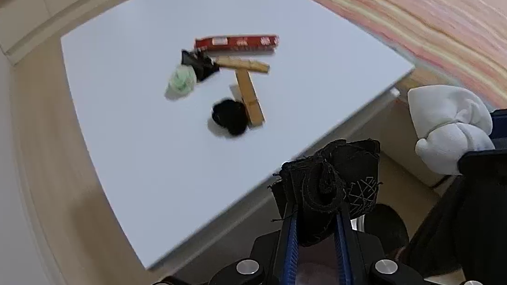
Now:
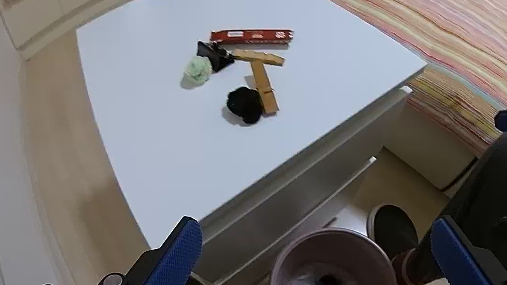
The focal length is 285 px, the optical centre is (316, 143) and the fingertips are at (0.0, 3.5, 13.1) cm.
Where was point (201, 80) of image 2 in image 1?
[186, 91]
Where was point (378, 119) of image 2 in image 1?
[367, 125]
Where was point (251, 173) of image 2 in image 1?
[238, 188]
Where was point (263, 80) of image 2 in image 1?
[248, 89]
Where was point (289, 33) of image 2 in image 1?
[274, 39]
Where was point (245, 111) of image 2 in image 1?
[230, 122]
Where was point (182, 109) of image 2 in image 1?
[167, 122]
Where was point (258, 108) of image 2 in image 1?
[243, 120]
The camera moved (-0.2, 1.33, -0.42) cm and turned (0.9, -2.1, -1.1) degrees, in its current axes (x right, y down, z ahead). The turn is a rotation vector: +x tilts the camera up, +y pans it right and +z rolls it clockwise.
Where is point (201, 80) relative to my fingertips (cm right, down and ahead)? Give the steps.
Same point in image 1: (186, 91)
Lens distortion: significant, but it mostly cancels in the depth
Without the rotation = (186, 91) rotated by (-0.9, 2.1, 1.1) degrees = (200, 94)
Parallax in y = 94 - 80 = 14 px
Pixels from centre = 94 - 143 = -49 px
Depth = (focal length * move down - pixels from centre * move ahead) / parallax = (285 * 1.33 - (-49) * (-0.42)) / 14 = (379.05 - 20.58) / 14 = 358.47 / 14 = 25.6 cm
Right of the camera ~ -11.2 cm
Down from the camera ~ -6.1 cm
From the fingertips = (right, down, depth) - fingertips = (-11.2, -6.1, 25.6) - (0.0, 3.5, 13.1) = (-11.2, -9.6, 12.5) cm
Between the fingers? no
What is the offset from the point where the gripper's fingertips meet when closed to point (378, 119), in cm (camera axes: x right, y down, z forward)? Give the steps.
Same point in image 1: (367, 125)
Lens distortion: small
Without the rotation = (367, 125) rotated by (-0.9, 2.1, 1.1) degrees = (378, 130)
Parallax in y = 130 - 119 = 11 px
Pixels from centre = 130 - 143 = -13 px
Depth = (focal length * move down - pixels from centre * move ahead) / parallax = (285 * 1.33 - (-13) * (-0.42)) / 11 = (379.05 - 5.46) / 11 = 373.59 / 11 = 34.0 cm
Right of the camera = (x - centre x) * depth / focal length = (378 - 316) * 34.0 / 285 = 7.4 cm
Down from the camera = (y - centre y) * depth / focal length = (119 - 143) * 34.0 / 285 = -2.9 cm
From the fingertips = (right, down, depth) - fingertips = (7.4, -2.9, 34.0) - (0.0, 3.5, 13.1) = (7.4, -6.4, 20.9) cm
Between the fingers? no
